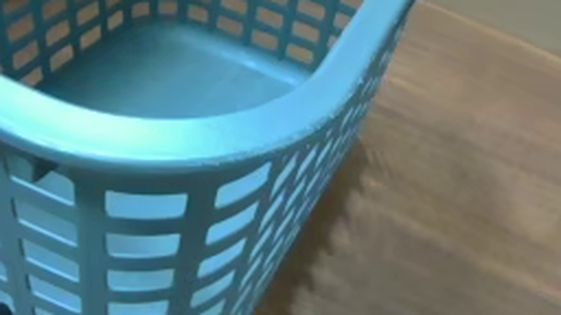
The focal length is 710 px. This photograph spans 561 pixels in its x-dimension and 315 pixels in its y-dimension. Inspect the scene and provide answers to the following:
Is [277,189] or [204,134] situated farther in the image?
[277,189]

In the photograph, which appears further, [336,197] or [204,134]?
[336,197]

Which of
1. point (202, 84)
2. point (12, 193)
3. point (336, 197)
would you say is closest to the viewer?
point (12, 193)

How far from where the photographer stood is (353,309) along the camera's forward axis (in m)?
0.512

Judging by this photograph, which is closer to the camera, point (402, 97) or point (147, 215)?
point (147, 215)

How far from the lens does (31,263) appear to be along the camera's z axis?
286 millimetres

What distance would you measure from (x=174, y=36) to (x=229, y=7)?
60 mm

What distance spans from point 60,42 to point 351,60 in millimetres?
428

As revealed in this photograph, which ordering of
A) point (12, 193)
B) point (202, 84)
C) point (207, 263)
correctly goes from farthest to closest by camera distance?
point (202, 84), point (207, 263), point (12, 193)

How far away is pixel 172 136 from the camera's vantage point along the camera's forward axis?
20.9cm

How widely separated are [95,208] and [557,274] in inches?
16.98

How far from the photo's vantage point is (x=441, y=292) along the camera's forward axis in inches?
20.92

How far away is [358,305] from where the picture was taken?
1.687 feet

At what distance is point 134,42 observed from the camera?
698mm

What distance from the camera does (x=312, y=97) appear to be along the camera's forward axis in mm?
229

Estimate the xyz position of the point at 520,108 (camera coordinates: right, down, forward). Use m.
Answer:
(0.254, -0.051, 0.725)

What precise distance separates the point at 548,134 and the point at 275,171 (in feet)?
1.661

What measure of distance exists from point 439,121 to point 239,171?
1.617 ft

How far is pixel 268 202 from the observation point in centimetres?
30.0

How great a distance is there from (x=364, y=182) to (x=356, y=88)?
0.370 metres

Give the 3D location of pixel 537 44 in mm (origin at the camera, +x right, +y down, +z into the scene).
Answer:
(314, -137, 826)

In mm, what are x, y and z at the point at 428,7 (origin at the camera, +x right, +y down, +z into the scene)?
(183, -186, 856)

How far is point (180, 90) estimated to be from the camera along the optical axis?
65.8 centimetres
